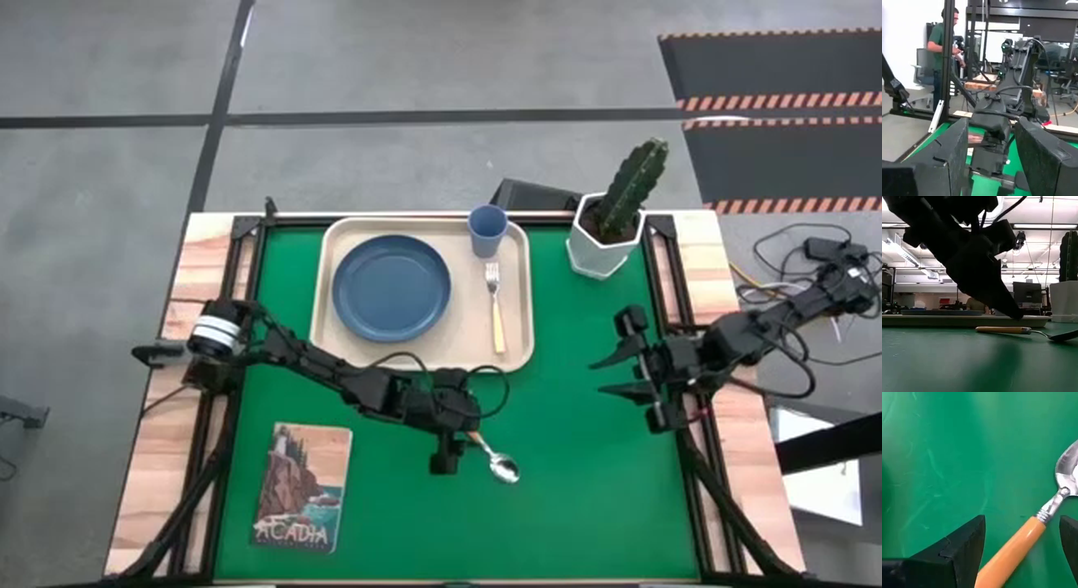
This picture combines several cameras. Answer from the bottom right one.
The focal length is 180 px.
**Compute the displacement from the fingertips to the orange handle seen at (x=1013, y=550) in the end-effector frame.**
left 0.6 centimeters, down 1.9 centimeters and back 0.2 centimeters

